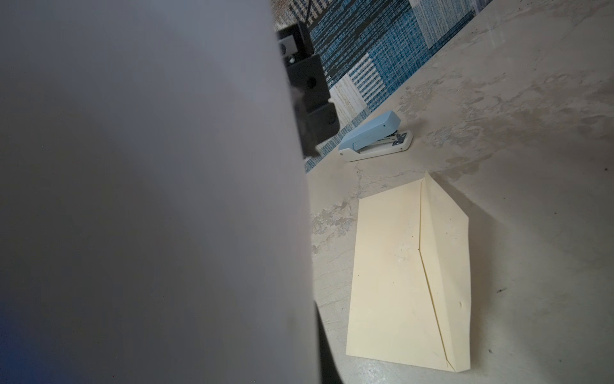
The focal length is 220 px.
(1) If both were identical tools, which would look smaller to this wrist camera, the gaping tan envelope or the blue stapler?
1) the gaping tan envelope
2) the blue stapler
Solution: 2) the blue stapler
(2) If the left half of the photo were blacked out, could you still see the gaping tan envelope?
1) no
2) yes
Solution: 2) yes
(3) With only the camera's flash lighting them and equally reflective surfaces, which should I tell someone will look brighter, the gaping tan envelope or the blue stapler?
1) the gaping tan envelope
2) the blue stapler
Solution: 1) the gaping tan envelope
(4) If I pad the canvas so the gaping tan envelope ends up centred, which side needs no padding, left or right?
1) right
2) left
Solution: 2) left
